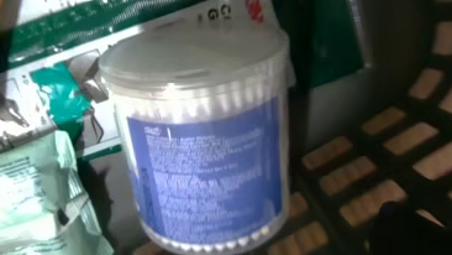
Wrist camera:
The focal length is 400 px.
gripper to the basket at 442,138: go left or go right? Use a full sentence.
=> Relative to my fingers, the basket at 442,138 is on my right.
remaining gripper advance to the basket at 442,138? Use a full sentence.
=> Along the gripper's pointing direction, the basket at 442,138 lies ahead of the fingertips by 74 millimetres.
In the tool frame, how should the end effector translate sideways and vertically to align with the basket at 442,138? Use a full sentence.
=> In the gripper's frame, pointing the fingers straight at the basket at 442,138 calls for a shift of 116 millimetres to the right and 26 millimetres down.
